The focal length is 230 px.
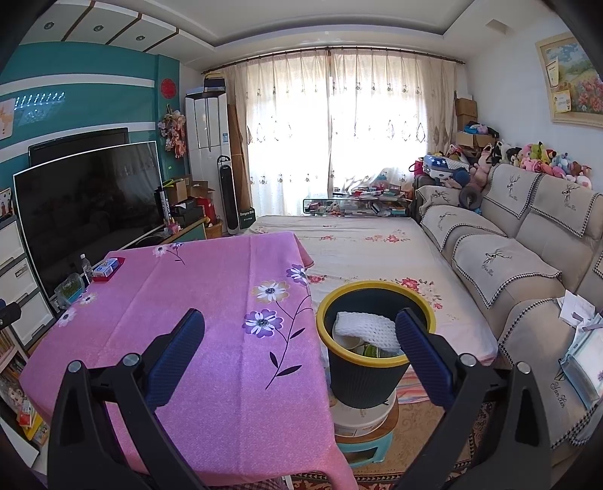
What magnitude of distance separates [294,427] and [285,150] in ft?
9.561

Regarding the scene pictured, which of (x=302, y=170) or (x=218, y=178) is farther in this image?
(x=302, y=170)

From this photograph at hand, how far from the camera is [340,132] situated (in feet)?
8.366

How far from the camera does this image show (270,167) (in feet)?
9.336

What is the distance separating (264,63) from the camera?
2.264 meters

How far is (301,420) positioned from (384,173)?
2.881m

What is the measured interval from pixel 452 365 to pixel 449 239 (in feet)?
5.417

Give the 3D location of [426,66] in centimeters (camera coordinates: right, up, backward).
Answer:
(157.8, 223.0, -188.7)

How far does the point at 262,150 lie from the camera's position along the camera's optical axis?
2774 mm

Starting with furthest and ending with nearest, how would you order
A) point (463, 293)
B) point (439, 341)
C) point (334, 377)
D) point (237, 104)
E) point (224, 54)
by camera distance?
point (237, 104)
point (224, 54)
point (463, 293)
point (334, 377)
point (439, 341)

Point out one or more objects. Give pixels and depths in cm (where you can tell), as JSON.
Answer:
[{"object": "beige sofa", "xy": [527, 264]}, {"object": "floor mat", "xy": [361, 245], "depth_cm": 181.8}]

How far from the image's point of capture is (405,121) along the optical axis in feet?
7.542

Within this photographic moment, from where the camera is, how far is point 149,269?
51.7 cm

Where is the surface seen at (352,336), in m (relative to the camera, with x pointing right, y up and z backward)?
(0.097, -0.165, -0.397)

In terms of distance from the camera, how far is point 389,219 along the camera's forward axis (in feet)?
7.764

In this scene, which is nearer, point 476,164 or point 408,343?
point 408,343

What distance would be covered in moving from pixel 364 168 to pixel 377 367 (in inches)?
107.93

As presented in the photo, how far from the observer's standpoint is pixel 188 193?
84.29 inches
